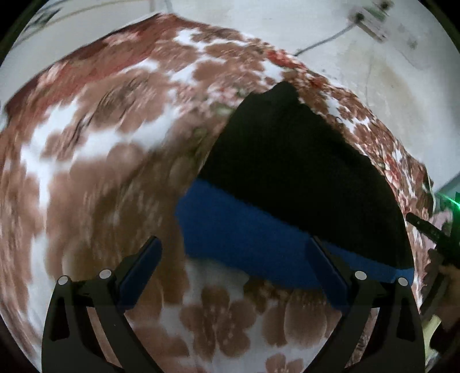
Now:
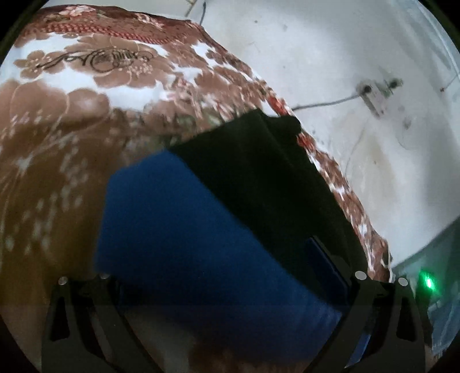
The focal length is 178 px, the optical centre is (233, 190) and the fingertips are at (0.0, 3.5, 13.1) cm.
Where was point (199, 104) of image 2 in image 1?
[205, 104]
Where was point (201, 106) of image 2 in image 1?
[208, 104]
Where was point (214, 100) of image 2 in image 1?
[217, 90]
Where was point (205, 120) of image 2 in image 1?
[216, 116]
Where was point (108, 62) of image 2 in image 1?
[116, 109]
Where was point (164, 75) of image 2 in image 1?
[166, 91]
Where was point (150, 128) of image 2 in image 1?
[179, 149]
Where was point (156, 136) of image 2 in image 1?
[185, 154]
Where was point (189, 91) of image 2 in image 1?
[192, 95]
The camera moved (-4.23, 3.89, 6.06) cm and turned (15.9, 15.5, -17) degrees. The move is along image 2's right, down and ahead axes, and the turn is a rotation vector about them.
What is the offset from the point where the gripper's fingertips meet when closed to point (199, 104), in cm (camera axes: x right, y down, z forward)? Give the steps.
Match in image 1: (205, 104)
Lens distortion: significant, but it mostly cancels in the depth
Corrected for the turn = (205, 104) rotated by (-15.9, -15.5, 17) degrees = (177, 144)
Shift in y = 144 - 104 = 40 px
Pixels from centre = 144 - 190 = -46 px
Depth = (focal length · move down - pixels from centre · move ahead) / shift = (178 · 3.89 - (-46) · 6.06) / 40 = (692.42 - (-278.76)) / 40 = 971.18 / 40 = 24.3 cm
Right of the camera ≈ -5.1 cm
Down from the camera ≈ -12.9 cm
Offset = (right, down, depth) - fingertips = (-5.1, -12.9, 24.3) - (0.0, 3.5, 13.1) = (-5.1, -16.4, 11.2) cm
Between the fingers? no
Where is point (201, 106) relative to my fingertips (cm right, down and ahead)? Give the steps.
Match in image 1: (208, 104)
Lens distortion: small
Corrected for the turn = (208, 104) rotated by (-15.9, -15.5, 17) degrees = (180, 145)
Shift in y = 145 - 106 = 39 px
Pixels from centre = 145 - 190 = -45 px
Depth = (focal length · move down - pixels from centre · move ahead) / shift = (178 · 3.89 - (-45) · 6.06) / 39 = (692.42 - (-272.7)) / 39 = 965.12 / 39 = 24.7 cm
Right of the camera ≈ -4.8 cm
Down from the camera ≈ -12.8 cm
Offset = (right, down, depth) - fingertips = (-4.8, -12.8, 24.7) - (0.0, 3.5, 13.1) = (-4.8, -16.3, 11.6) cm
Between the fingers? no
